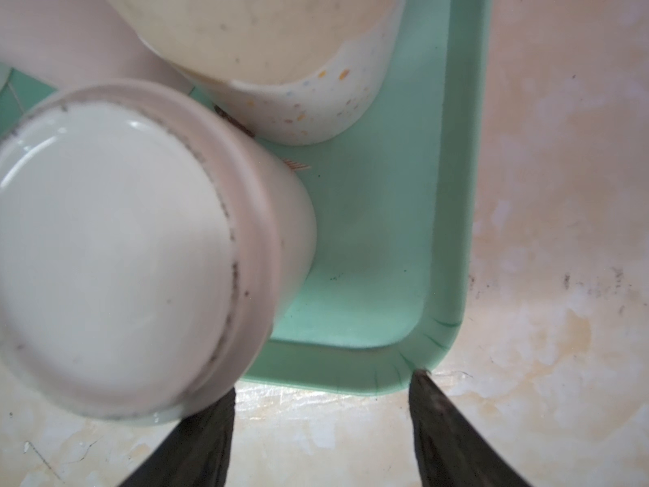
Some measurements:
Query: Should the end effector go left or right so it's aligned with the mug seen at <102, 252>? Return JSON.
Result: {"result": "left"}
